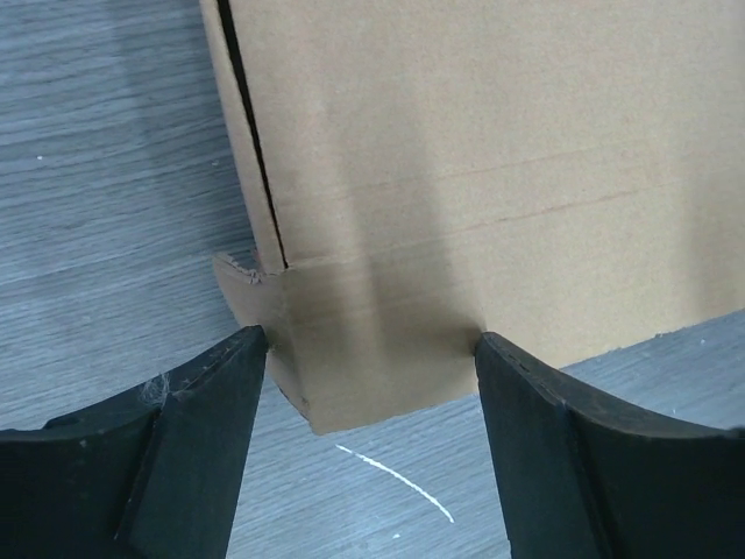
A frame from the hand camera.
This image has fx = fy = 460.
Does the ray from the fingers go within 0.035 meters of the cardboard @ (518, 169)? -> No.
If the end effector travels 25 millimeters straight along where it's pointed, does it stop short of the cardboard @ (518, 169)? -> Yes.
